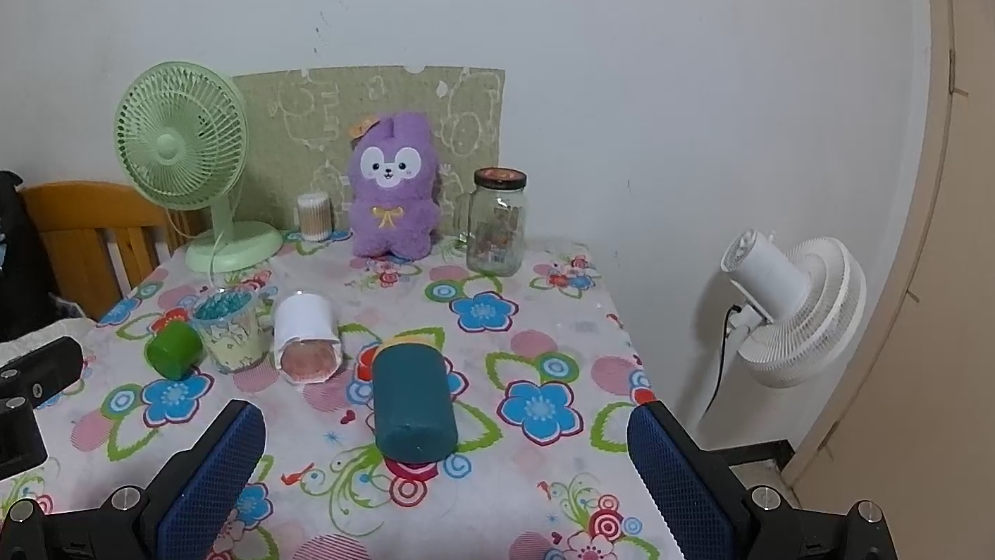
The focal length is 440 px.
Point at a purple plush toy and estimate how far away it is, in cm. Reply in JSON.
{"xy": [392, 169], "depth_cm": 62.9}
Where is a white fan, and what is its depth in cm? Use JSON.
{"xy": [803, 309], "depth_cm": 53.7}
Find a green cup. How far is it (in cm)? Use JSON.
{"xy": [173, 351], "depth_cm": 38.5}
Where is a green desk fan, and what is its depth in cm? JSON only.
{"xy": [181, 141], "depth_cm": 47.8}
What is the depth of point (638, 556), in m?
0.25
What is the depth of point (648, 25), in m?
0.57
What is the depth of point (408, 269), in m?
0.64
